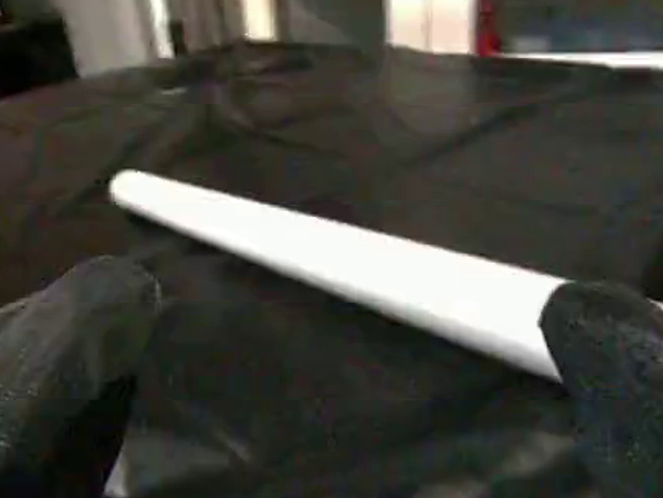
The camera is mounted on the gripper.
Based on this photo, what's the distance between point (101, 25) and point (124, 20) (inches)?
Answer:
Around 3 in, point to point.
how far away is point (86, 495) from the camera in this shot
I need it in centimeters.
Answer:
Estimated at 7 cm.
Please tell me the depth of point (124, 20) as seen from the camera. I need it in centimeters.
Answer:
That's 163 cm.
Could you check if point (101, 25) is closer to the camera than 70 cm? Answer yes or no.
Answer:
No
